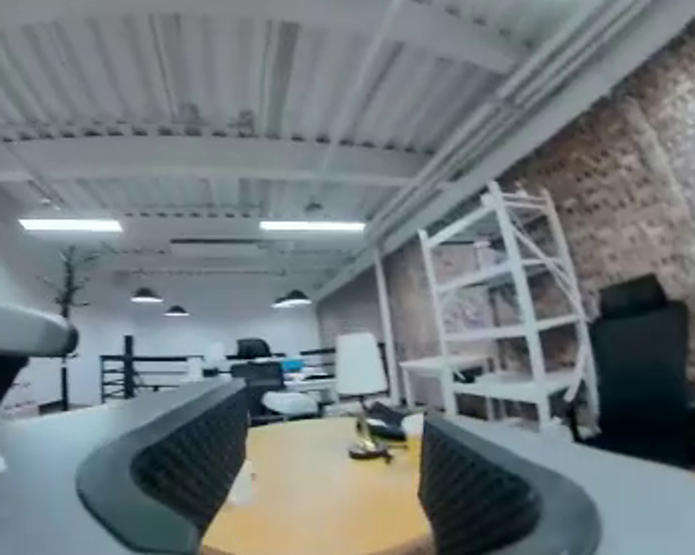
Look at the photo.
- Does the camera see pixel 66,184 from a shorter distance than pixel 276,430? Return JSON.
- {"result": false}
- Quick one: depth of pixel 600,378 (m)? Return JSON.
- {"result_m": 1.21}
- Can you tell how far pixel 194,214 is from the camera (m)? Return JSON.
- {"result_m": 3.91}
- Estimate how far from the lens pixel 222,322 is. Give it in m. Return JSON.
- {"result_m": 5.13}
